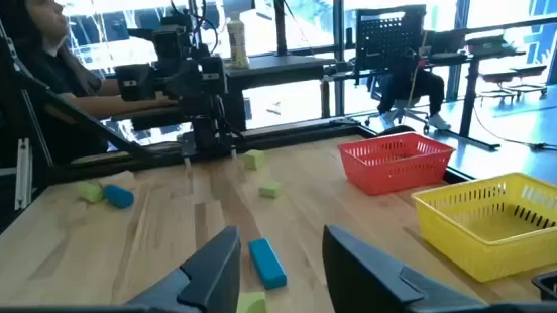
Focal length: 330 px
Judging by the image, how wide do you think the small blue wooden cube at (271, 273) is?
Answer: ~1.1 in
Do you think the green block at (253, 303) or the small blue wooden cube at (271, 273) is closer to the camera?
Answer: the green block
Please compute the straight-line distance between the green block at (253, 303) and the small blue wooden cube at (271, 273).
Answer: ~2.3 in
